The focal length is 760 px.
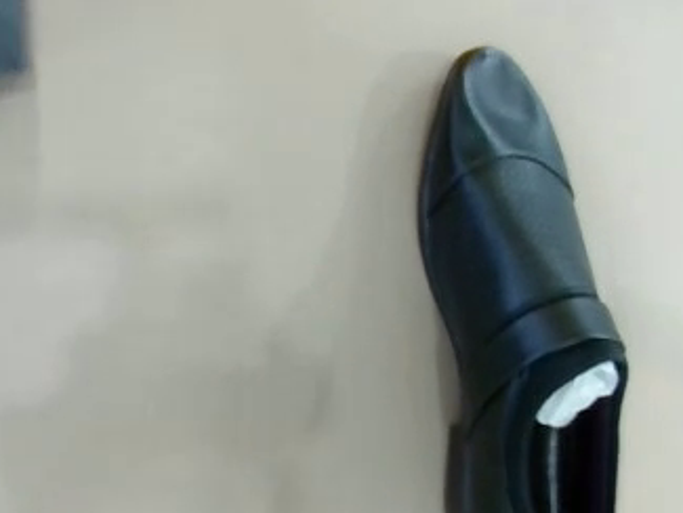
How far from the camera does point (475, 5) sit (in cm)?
42.2

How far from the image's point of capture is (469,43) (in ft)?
1.378

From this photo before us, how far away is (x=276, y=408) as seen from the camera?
14.90 inches

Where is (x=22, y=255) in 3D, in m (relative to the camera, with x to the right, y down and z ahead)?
(-0.151, -0.003, 0.341)

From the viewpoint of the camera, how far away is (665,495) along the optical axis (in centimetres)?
46.1

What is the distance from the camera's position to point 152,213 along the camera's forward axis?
1.187 feet

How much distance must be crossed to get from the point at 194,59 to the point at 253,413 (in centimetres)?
18.0

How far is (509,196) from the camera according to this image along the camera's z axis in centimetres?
36.6

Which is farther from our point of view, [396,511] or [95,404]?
[396,511]

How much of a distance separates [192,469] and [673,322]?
0.314 meters

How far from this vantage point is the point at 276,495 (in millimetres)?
377

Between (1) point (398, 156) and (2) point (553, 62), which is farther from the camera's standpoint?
(2) point (553, 62)

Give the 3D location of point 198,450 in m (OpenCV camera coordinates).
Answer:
(-0.070, 0.096, 0.365)

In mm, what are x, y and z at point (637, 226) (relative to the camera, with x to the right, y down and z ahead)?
(185, -23, 454)

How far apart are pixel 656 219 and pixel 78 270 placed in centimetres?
34.5

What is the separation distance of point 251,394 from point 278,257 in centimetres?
7.0

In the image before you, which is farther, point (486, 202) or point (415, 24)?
point (415, 24)

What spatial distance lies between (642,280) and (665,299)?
0.024m

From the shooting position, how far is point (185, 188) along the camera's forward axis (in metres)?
0.367

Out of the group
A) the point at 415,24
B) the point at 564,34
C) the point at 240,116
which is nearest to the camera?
the point at 240,116

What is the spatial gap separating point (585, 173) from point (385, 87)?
133 millimetres

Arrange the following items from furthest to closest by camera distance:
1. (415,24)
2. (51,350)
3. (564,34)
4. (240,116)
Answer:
(564,34) → (415,24) → (240,116) → (51,350)

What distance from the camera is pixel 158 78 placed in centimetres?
36.5
